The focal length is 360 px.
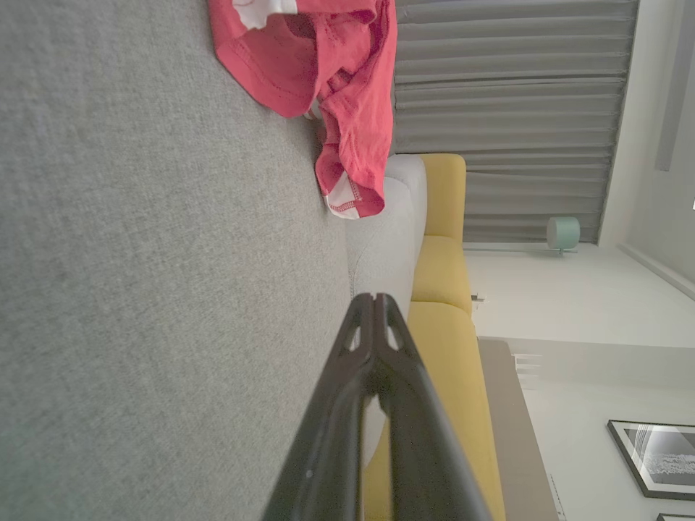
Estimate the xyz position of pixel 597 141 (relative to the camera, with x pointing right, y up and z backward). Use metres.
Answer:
(2.375, 1.138, -3.202)

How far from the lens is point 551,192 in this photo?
3.446 metres

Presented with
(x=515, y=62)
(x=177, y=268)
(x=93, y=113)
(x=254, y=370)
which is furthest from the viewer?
(x=515, y=62)

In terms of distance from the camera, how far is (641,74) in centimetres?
290.3

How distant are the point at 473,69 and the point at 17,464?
388.8cm

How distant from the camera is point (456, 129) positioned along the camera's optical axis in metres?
3.478

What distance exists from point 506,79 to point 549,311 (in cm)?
226.1

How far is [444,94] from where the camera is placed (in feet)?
11.162

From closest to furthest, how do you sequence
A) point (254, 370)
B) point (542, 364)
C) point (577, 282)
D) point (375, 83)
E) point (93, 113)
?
point (93, 113)
point (254, 370)
point (375, 83)
point (542, 364)
point (577, 282)

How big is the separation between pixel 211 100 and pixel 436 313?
1.605 metres

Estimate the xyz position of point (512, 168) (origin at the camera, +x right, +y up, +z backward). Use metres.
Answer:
(1.660, 0.920, -3.467)

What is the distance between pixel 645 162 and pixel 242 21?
4.166 meters

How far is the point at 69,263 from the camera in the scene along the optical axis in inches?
4.32

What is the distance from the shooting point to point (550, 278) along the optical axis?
274.2 centimetres

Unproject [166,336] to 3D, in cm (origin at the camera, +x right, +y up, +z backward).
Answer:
(-7.2, -3.0, -14.4)

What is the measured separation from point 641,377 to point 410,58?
3.191 meters

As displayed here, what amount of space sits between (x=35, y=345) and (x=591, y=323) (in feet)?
8.346

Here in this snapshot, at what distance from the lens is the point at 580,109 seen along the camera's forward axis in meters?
3.151

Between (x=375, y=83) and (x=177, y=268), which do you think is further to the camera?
(x=375, y=83)

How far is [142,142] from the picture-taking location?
0.133 metres

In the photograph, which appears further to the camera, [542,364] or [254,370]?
[542,364]

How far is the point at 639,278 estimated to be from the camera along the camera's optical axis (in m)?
2.634

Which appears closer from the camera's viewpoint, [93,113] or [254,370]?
[93,113]
